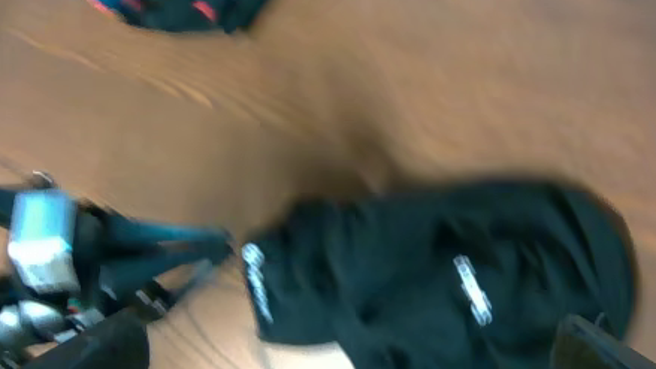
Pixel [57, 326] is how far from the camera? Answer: 31.1 centimeters
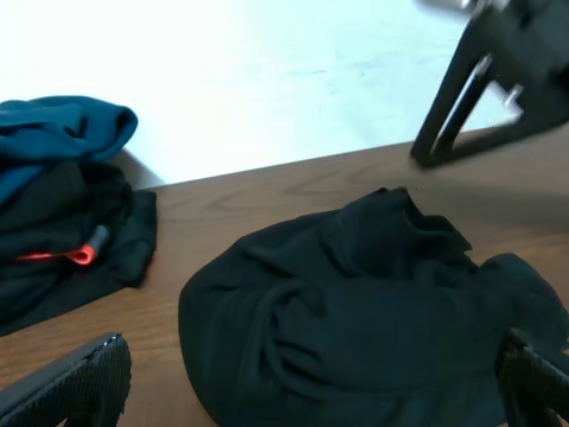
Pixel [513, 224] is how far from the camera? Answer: 43.6 centimeters
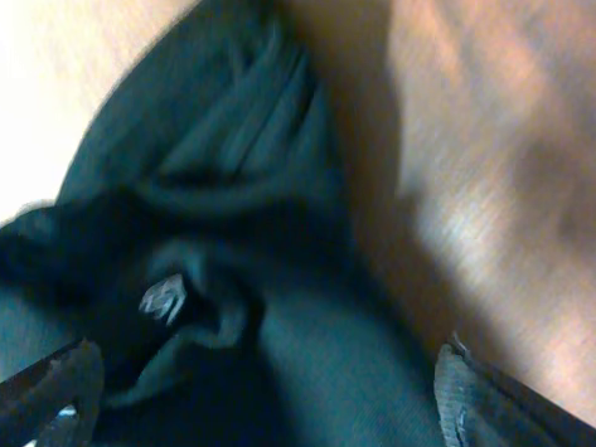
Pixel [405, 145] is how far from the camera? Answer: 14.8 centimeters
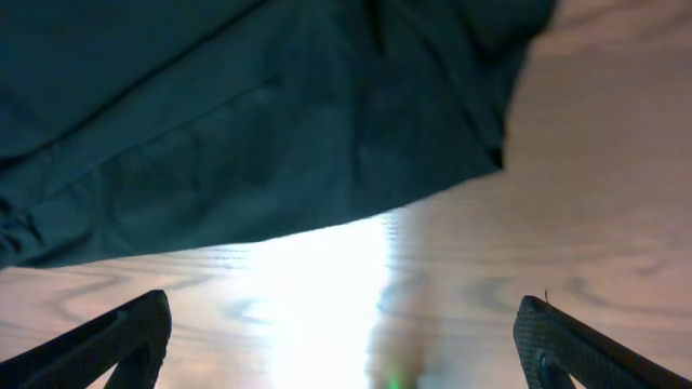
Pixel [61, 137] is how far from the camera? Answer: 27.2 centimeters
